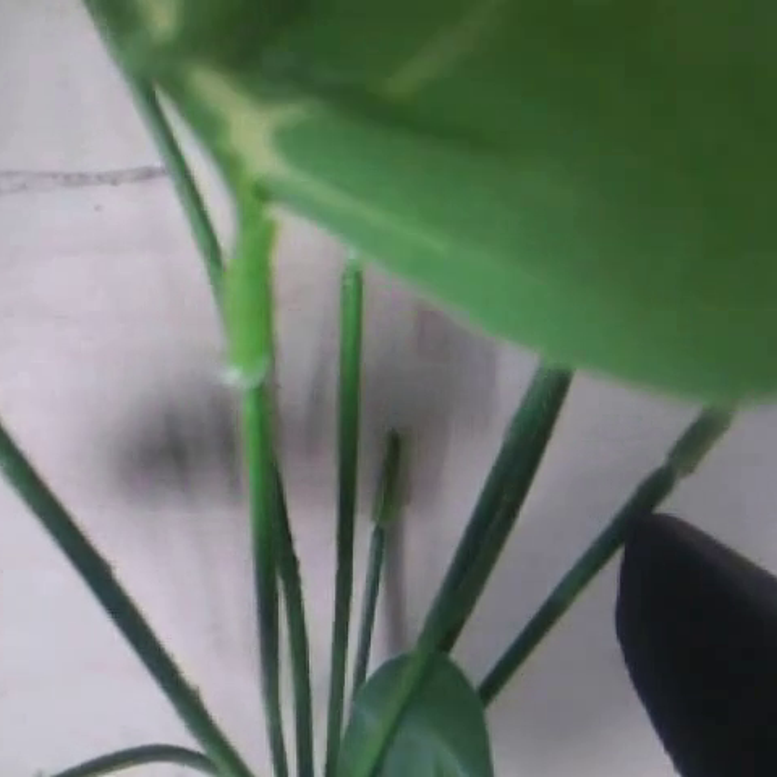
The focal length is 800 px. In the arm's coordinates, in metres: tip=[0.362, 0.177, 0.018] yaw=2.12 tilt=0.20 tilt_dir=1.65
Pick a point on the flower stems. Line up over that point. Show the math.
Flower stems: pixel (258, 405)
Where the gripper would land: (273, 440)
Gap right in the image: about -0.003 m
Gap up in the image: about 0.007 m
Image right, in the arm's axes = (cos(yaw), sin(yaw)) = (cos(2.12), sin(2.12)) = (-0.522, 0.853)
Image up, in the arm's axes = (-sin(yaw), cos(yaw)) = (-0.853, -0.522)
Move = gap right * image right + gap up * image up = -0.003 * (-0.522, 0.853) + 0.007 * (-0.853, -0.522) = (-0.004, -0.006) m
Target = tip + move = (0.362, 0.177) + (-0.004, -0.006) = (0.358, 0.171) m
Length of the move = sqrt((-0.004)^2 + (-0.006)^2) = 0.007 m
Lined up to begin with (within 0.02 m)? 0.007 < 0.02, so yes
